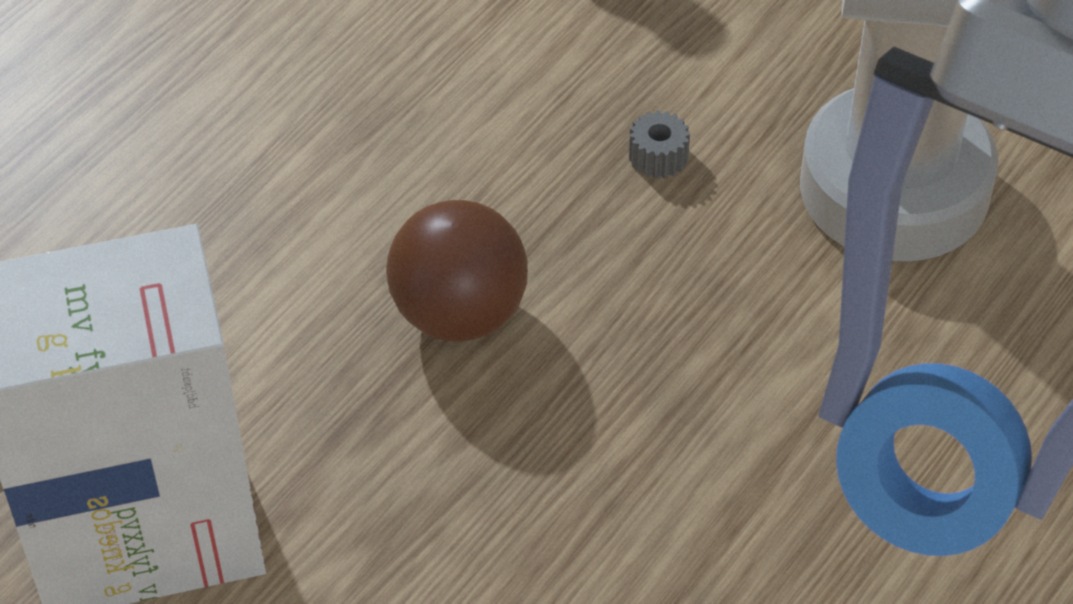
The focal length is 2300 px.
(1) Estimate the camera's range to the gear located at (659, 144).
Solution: around 1.151 meters
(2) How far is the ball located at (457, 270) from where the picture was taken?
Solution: around 1.050 meters
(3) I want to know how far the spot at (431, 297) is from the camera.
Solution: around 1.054 meters
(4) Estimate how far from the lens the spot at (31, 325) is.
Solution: around 0.892 meters
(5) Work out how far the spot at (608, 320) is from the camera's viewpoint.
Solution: around 1.107 meters
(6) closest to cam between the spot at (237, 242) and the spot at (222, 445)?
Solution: the spot at (222, 445)
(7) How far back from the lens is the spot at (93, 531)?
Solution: around 0.961 meters
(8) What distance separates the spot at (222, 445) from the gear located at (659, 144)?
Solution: around 0.317 meters
